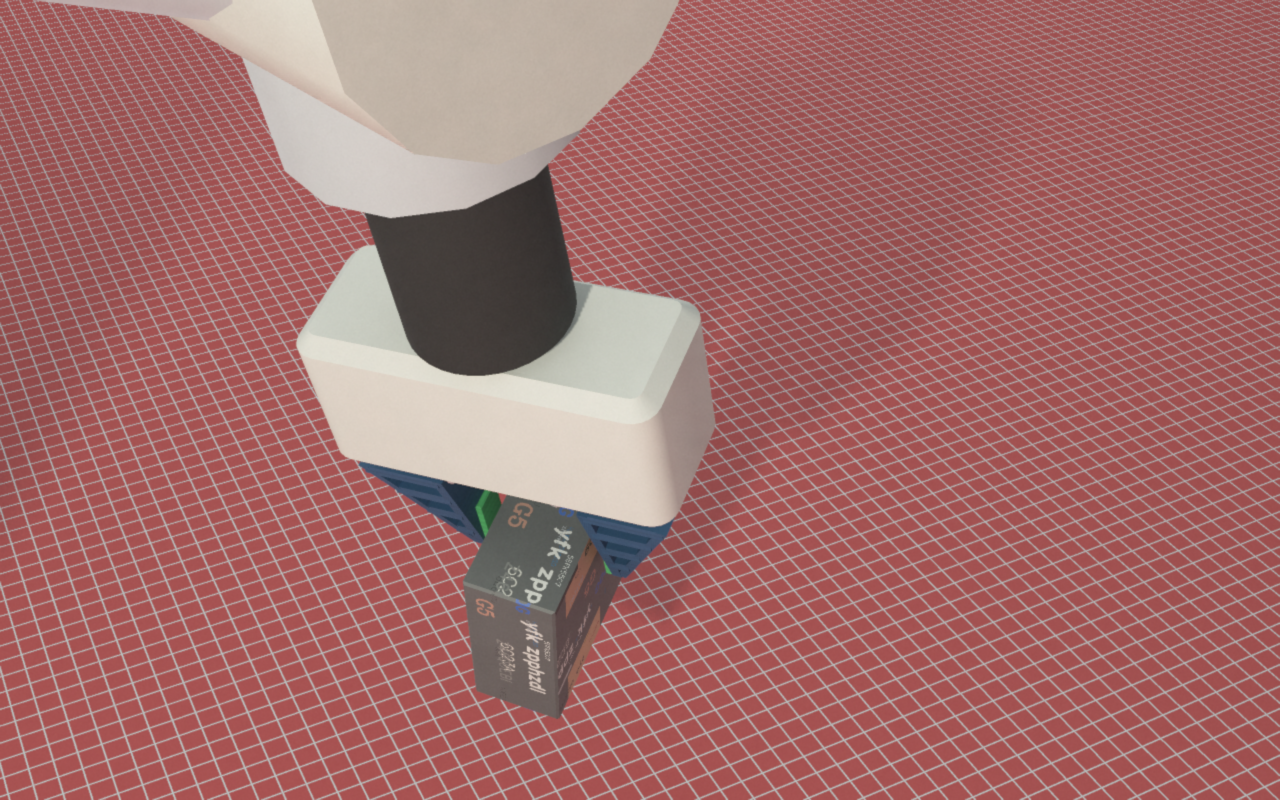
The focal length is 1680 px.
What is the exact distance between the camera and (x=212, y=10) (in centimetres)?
33.0

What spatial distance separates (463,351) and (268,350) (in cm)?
42.7

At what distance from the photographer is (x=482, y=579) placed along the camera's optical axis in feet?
1.65

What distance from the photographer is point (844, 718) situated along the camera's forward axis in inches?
25.18

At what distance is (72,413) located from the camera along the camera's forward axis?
0.80 meters

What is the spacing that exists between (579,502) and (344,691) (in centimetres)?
21.7

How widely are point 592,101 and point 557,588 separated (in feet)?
0.62

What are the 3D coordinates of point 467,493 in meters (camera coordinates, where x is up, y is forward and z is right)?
(-0.029, 0.525, -0.054)

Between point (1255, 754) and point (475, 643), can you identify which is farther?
point (1255, 754)

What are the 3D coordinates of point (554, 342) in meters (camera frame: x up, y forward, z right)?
(0.015, 0.448, -0.023)

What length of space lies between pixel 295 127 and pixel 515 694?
0.780 ft

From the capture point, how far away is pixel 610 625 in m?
0.68

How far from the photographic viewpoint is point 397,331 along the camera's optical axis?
46.5 cm

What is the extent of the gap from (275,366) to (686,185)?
11.03 inches

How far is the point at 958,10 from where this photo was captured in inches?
47.06

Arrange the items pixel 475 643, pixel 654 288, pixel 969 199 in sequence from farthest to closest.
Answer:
pixel 969 199
pixel 654 288
pixel 475 643

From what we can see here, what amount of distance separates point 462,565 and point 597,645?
0.08 meters

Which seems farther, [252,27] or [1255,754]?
[1255,754]

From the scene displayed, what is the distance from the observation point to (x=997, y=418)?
2.614ft

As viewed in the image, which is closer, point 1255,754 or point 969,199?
point 1255,754

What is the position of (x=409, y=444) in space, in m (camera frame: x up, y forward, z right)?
(-0.013, 0.484, -0.067)

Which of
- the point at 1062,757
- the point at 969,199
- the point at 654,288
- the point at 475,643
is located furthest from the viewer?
the point at 969,199

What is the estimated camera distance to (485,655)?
53.4 cm
